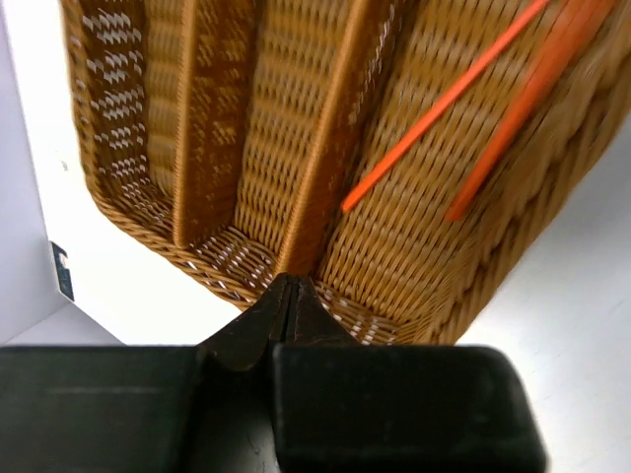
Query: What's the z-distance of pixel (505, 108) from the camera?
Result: Around 7.5 in
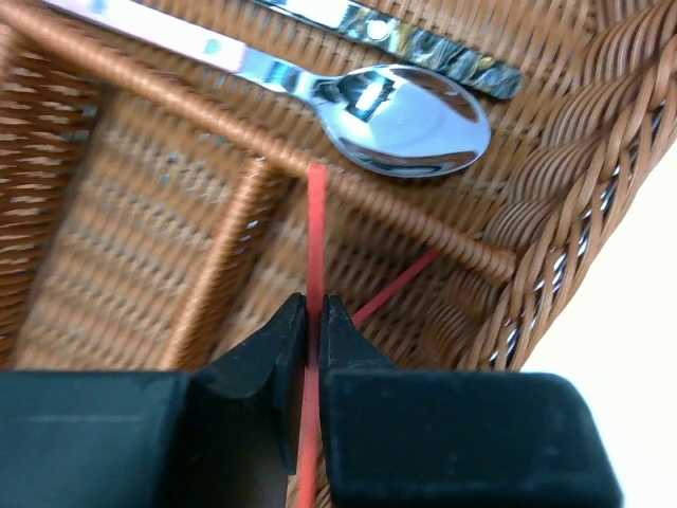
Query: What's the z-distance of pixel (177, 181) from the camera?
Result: Around 7.1 in
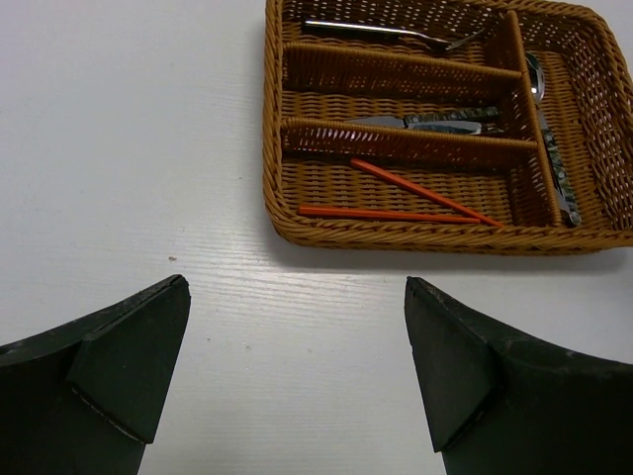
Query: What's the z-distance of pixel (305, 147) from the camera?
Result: Around 14.9 in
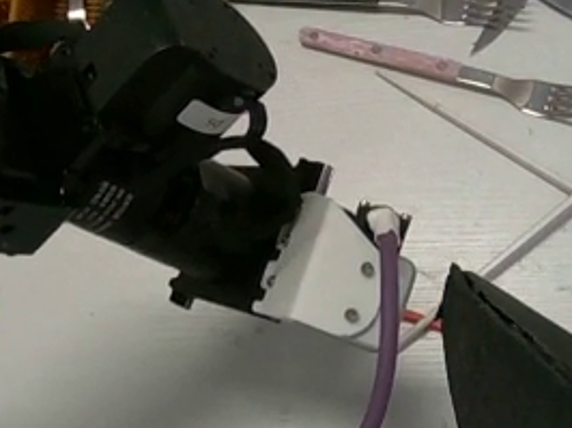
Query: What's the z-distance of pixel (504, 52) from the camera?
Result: Around 21.9 in
